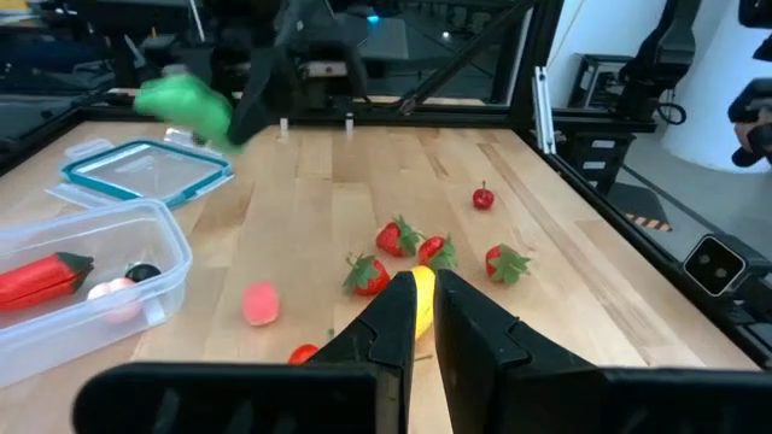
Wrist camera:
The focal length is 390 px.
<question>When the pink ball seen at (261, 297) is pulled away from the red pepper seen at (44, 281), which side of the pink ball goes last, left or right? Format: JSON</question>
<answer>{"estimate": "left"}</answer>
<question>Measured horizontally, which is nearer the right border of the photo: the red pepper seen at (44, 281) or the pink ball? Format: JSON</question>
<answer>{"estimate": "the pink ball"}</answer>
